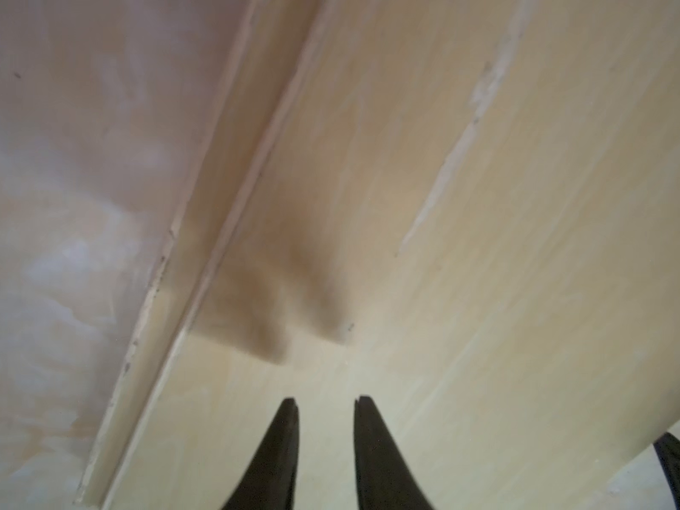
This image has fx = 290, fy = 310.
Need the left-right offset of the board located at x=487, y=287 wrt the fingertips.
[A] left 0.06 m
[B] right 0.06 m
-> B
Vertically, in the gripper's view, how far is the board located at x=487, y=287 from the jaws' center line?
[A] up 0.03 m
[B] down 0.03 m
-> A
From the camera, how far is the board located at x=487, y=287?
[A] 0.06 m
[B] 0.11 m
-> B
